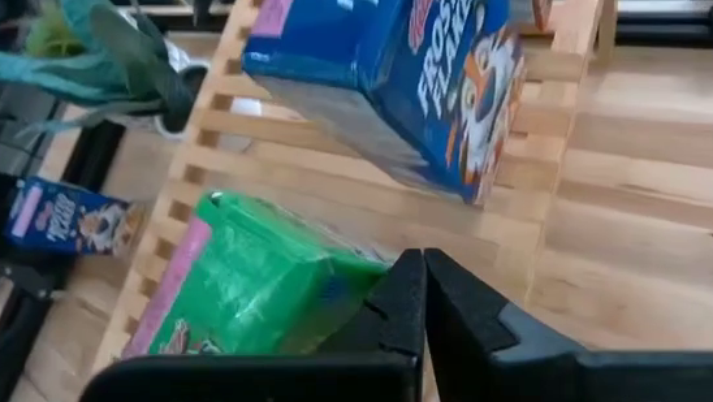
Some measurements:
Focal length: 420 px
Q1. Along the viewing direction, how far away is pixel <27, 187> (centimeters)? Tell me briefly.
A1. The camera is 49.6 cm from pixel <27, 187>.

Q2. Pixel <511, 50> — depth (centimeters)? Tell me briefly.
A2. Its depth is about 16.7 cm.

Q3. For this image, determine the depth of pixel <479, 12>. Answer in centimeters. Tell me briefly.
A3. About 13.4 cm from the camera.

